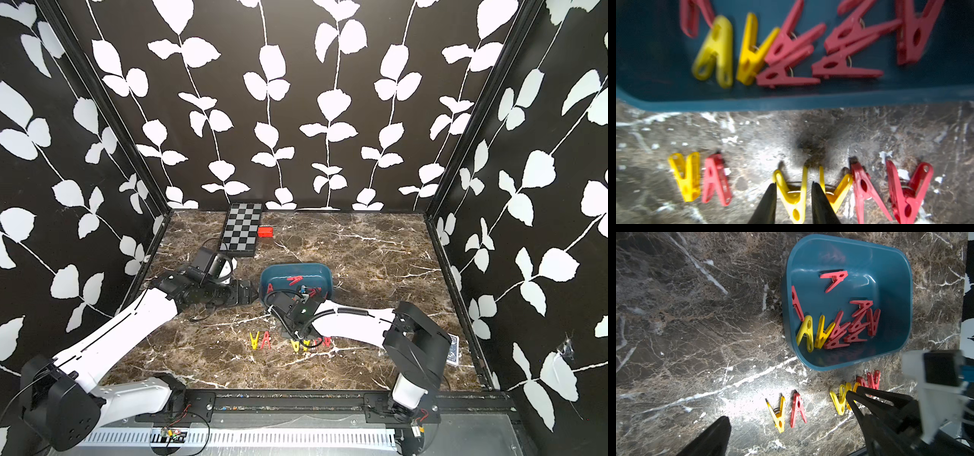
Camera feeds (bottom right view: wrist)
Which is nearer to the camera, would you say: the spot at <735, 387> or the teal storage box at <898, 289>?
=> the spot at <735, 387>
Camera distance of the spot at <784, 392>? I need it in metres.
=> 0.239 m
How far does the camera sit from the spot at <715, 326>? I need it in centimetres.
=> 19.2 cm
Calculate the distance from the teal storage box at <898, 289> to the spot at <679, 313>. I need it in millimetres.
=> 369 mm
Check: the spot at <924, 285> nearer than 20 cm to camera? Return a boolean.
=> false
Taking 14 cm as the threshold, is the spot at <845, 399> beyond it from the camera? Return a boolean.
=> true
